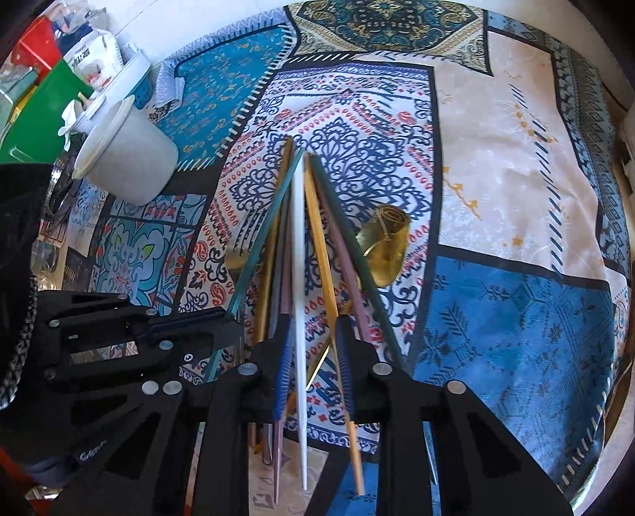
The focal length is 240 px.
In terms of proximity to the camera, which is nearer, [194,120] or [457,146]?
[457,146]

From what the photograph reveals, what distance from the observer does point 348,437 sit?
0.12 metres

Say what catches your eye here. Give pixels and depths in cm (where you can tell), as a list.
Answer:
- gold spoon (387, 242): 13.1 cm
- orange chopstick (324, 270): 13.9 cm
- white chopstick (298, 254): 14.6 cm
- patterned tablecloth (516, 158)
- white plastic cup (127, 158): 15.9 cm

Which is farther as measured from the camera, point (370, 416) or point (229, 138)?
point (229, 138)

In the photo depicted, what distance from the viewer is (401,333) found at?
0.13m

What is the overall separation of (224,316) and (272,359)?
5.9cm

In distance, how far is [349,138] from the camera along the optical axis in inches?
6.54

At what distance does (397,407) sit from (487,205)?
0.459ft

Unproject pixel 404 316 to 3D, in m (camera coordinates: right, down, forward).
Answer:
(0.053, 0.031, 0.129)

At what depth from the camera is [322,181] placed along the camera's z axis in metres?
0.15

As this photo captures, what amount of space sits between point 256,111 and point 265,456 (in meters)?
0.29

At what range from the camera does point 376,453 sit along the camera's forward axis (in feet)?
0.36

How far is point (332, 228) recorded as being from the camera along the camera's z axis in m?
0.15

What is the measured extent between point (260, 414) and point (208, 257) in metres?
0.14

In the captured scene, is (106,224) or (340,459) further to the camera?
(106,224)

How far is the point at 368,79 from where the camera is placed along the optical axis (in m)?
0.18

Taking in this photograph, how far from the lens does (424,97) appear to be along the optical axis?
16.0cm

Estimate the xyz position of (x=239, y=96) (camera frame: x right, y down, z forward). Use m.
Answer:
(-0.080, -0.185, 0.220)
